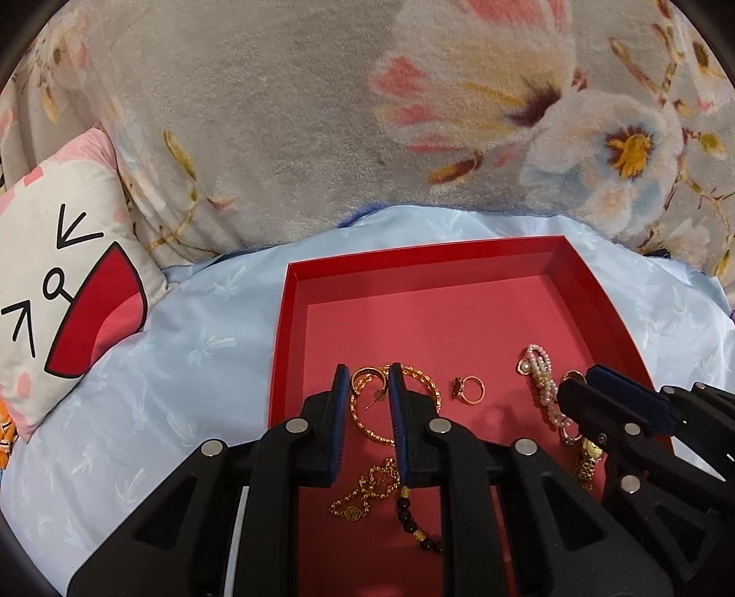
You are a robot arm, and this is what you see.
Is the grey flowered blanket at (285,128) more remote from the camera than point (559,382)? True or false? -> True.
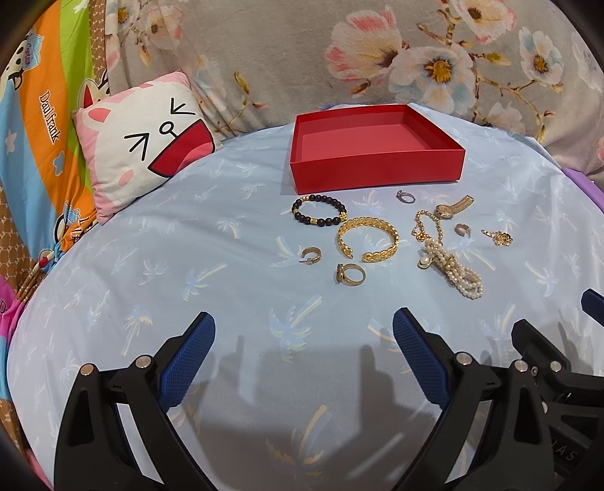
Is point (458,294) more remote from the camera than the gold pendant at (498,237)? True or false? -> False.
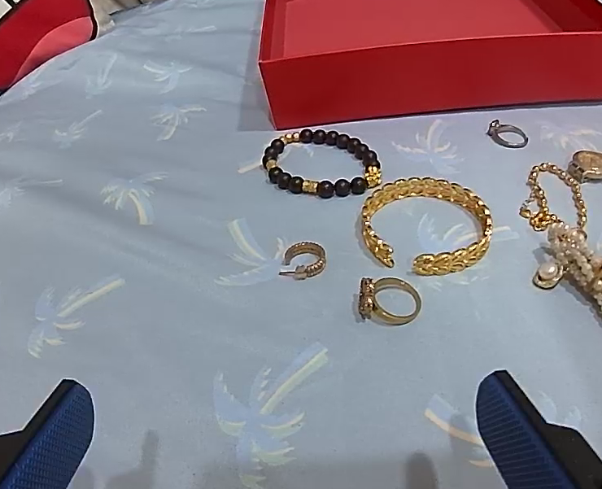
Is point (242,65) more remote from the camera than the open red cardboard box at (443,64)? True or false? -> True.
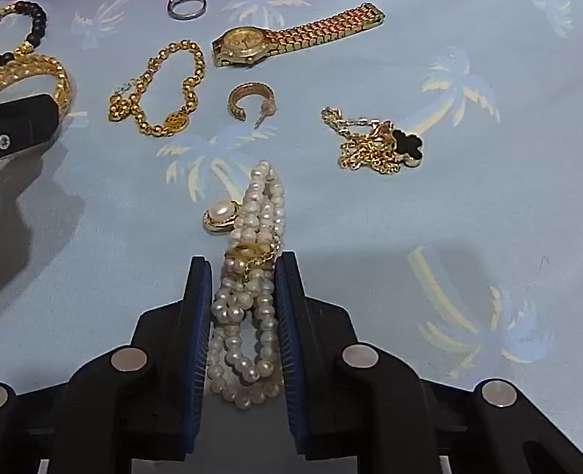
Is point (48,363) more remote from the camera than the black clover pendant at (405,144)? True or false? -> False.
